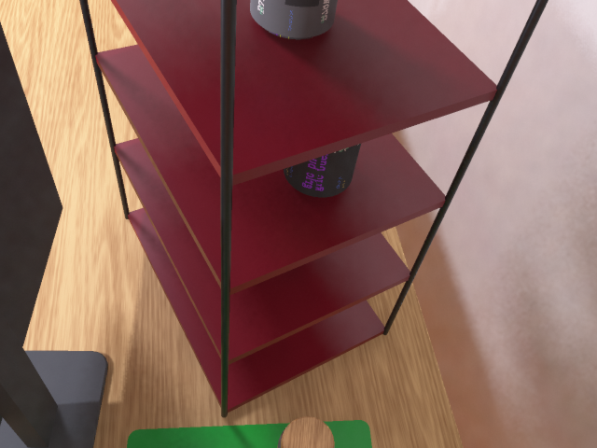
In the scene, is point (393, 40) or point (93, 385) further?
point (93, 385)

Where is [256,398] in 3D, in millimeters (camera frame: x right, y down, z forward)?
(-62, 255, 857)

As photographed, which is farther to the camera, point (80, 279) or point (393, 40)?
point (80, 279)

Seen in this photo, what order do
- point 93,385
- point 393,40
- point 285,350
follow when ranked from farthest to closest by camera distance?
point 285,350 → point 93,385 → point 393,40

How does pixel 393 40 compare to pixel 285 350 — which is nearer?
pixel 393 40

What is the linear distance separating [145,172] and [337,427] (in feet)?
1.527

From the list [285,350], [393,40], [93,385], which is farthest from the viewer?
[285,350]

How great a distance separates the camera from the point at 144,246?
98.6 centimetres

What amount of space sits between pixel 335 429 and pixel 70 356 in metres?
0.397

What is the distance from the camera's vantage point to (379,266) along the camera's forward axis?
0.808m

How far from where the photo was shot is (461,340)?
4.030 feet

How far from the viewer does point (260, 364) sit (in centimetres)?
87.8

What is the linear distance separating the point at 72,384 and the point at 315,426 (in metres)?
0.360

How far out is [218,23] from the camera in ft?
1.828

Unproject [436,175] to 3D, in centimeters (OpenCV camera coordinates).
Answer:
(31.5, -11.2, 131.3)

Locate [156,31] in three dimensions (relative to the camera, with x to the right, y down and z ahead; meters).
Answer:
(-0.129, -0.175, 0.539)

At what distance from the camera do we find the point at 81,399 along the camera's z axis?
0.825 metres

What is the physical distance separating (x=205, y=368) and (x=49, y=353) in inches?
8.74

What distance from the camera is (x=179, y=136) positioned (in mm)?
691

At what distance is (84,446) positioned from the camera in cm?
78.8

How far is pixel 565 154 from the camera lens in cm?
84.1

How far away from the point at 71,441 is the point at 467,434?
0.806 metres
